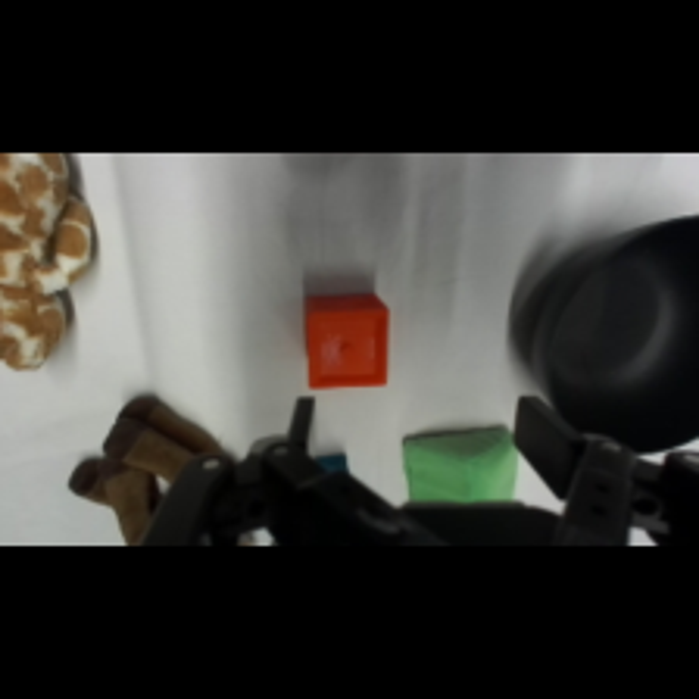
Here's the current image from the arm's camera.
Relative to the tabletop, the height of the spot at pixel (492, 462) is 0.032 m.
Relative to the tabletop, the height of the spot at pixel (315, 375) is 0.050 m.
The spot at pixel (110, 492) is 0.034 m above the tabletop.
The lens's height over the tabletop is 0.291 m.
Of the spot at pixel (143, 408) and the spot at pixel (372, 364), the spot at pixel (143, 408) is lower.
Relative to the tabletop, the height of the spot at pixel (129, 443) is 0.050 m.
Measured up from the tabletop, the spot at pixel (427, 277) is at 0.000 m.
